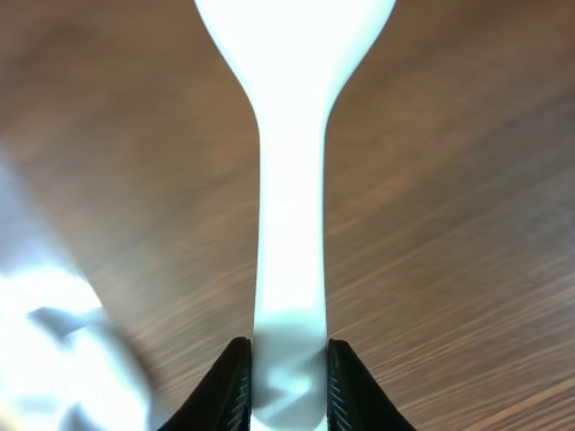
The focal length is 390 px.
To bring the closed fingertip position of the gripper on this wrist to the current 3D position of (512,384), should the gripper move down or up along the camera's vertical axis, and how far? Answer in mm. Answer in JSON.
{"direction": "down", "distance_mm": 48}

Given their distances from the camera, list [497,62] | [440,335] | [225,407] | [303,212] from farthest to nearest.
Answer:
[440,335]
[497,62]
[303,212]
[225,407]

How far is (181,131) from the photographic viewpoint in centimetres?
19.0

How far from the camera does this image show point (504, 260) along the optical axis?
0.587 ft

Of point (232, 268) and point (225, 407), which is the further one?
point (232, 268)

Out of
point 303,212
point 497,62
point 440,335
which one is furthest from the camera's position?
point 440,335

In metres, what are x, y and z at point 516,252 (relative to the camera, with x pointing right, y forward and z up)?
(0.106, 0.178, -0.017)

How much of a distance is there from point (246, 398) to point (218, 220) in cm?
12.1

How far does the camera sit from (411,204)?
18.1 cm

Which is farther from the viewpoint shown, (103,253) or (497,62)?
(103,253)

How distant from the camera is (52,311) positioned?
0.213 metres

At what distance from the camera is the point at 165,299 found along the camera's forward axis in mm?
203

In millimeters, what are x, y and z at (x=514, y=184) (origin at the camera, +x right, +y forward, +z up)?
(102, 174, 14)

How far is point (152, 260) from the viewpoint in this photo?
0.201 meters

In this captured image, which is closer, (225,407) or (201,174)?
(225,407)

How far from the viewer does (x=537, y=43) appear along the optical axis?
16.5 centimetres

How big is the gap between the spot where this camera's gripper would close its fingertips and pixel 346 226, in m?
0.100

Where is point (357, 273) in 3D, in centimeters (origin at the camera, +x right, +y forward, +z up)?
(3.4, 18.9, -2.8)

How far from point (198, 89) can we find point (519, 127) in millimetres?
148

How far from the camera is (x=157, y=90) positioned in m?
0.188

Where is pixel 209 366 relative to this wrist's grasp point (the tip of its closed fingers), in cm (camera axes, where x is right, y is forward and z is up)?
(-4.2, 11.1, -4.6)

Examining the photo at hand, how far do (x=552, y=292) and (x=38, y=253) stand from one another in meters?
0.260

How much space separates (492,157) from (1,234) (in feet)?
0.830

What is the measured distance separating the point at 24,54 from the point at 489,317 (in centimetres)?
26.3

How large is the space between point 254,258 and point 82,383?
4.85 inches

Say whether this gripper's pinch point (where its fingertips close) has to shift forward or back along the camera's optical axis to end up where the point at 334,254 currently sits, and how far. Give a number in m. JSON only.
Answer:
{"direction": "forward", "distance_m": 0.094}

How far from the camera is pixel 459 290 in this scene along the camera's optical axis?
0.184 m
